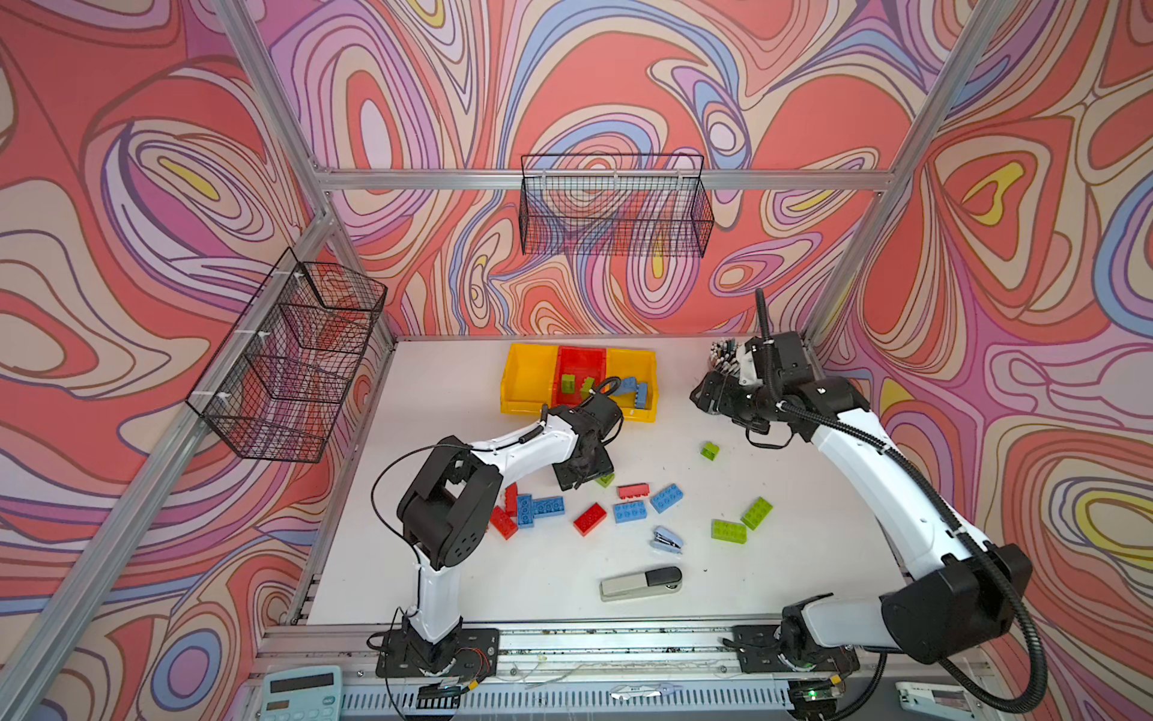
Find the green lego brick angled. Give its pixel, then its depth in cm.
(759, 510), 89.6 cm
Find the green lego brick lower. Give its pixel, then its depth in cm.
(733, 533), 86.8 cm
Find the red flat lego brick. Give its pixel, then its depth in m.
(629, 491), 0.941 m
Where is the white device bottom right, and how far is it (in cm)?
(923, 699), 68.3 cm
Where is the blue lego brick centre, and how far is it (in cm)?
(630, 511), 89.9 cm
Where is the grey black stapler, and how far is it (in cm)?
(666, 579), 78.0 cm
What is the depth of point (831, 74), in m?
0.81
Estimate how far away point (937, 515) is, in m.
0.44
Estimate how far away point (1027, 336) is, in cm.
66.9
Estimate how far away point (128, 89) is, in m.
0.56
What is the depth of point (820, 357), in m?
1.25
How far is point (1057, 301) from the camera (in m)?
0.62
